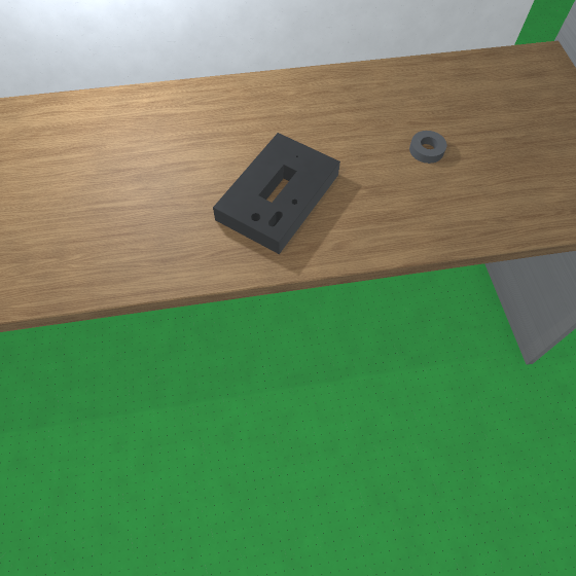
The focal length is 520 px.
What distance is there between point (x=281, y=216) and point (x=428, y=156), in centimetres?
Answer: 31
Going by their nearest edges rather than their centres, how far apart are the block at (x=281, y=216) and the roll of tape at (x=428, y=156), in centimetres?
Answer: 15
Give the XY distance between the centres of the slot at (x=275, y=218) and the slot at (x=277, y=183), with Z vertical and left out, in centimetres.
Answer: 8
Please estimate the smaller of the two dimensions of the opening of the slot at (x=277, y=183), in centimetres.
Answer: 3
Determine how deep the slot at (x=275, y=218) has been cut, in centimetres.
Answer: 3
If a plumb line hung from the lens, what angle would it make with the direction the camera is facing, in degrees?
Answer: 29
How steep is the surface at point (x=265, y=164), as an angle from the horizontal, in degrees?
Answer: 0
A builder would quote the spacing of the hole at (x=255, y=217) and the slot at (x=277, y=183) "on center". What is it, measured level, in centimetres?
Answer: 8
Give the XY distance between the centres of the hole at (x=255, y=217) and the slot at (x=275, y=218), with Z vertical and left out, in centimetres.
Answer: 3
